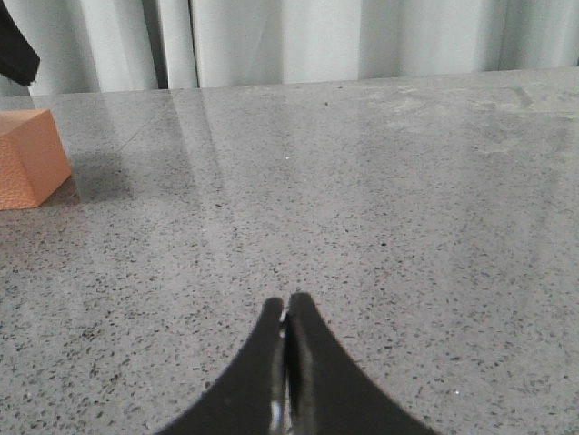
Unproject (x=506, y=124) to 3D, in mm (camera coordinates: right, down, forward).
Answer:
(211, -91, 439)

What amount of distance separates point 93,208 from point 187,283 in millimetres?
132

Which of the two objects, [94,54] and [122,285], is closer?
[122,285]

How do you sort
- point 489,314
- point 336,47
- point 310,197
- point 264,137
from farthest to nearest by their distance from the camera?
point 336,47 → point 264,137 → point 310,197 → point 489,314

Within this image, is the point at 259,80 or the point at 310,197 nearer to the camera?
the point at 310,197

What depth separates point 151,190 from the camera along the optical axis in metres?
0.36

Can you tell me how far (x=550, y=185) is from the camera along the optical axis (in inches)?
12.86

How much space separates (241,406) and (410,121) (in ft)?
1.43

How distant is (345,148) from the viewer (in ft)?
1.35

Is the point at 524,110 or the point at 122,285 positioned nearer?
the point at 122,285

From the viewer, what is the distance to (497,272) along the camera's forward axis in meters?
0.25

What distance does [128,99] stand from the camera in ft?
1.99

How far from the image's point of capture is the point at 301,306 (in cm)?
10.6

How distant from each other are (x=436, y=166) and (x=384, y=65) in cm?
32.2

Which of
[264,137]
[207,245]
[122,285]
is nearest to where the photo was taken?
[122,285]

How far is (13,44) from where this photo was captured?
0.27 meters

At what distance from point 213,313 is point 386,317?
87mm

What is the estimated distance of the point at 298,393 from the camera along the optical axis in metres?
0.09

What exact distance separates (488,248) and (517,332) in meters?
0.07

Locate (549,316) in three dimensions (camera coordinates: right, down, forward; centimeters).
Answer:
(12.3, 4.6, 21.5)

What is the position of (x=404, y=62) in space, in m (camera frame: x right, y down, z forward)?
(0.163, -0.219, 0.632)

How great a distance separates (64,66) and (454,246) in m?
0.63

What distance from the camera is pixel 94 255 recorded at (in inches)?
11.19
